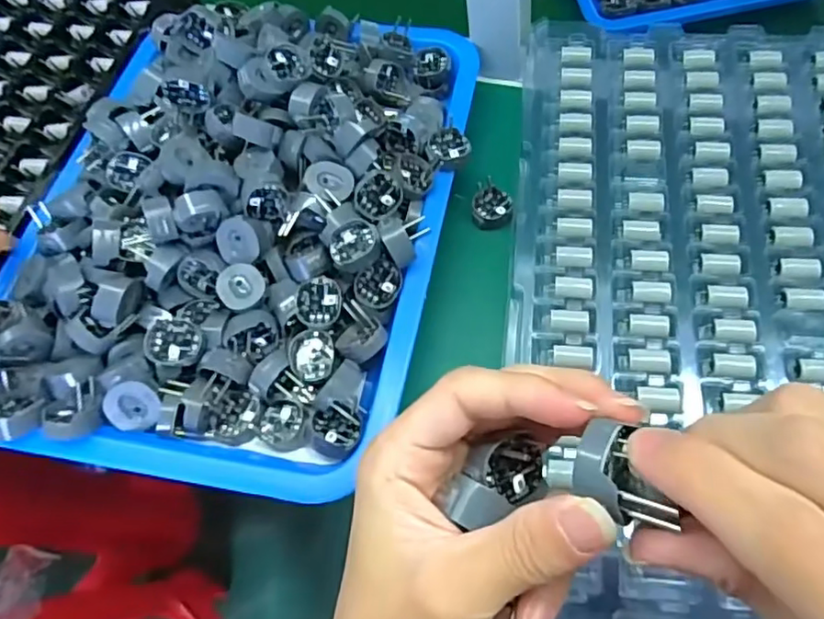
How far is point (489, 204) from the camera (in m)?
0.392
